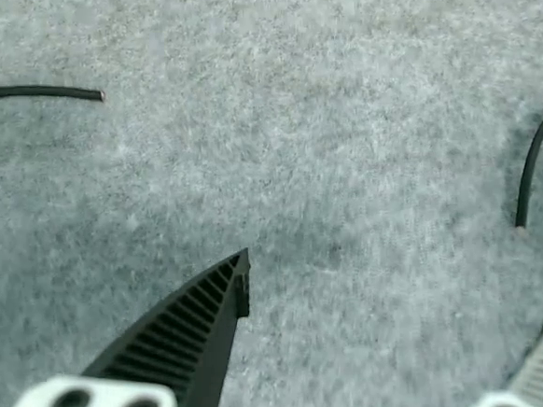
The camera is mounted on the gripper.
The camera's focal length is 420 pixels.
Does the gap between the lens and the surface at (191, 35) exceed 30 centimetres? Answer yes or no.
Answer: No
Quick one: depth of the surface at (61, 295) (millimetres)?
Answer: Roughly 181 millimetres from the viewpoint.
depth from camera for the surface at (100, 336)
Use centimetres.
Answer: Approximately 17.4 centimetres.
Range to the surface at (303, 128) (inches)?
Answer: I'd say 7.6 inches.
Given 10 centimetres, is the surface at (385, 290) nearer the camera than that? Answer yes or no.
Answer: No
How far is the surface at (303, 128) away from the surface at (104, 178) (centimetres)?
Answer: Roughly 9.4 centimetres in a straight line.
